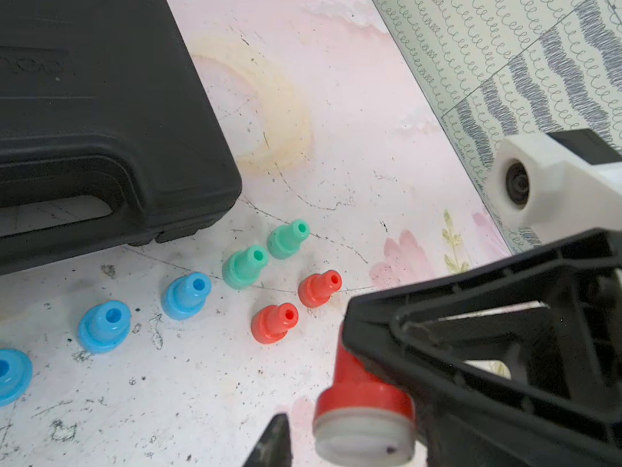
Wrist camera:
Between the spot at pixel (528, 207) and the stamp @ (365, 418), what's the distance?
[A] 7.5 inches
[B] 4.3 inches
[B]
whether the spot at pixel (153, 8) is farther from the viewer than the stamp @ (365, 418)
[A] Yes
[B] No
[A]
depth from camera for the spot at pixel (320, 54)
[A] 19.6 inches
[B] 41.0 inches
[A]
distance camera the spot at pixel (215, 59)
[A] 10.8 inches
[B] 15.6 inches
[B]
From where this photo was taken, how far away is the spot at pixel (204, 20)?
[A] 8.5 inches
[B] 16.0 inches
[B]
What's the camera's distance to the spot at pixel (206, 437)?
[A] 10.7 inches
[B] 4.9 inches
[A]
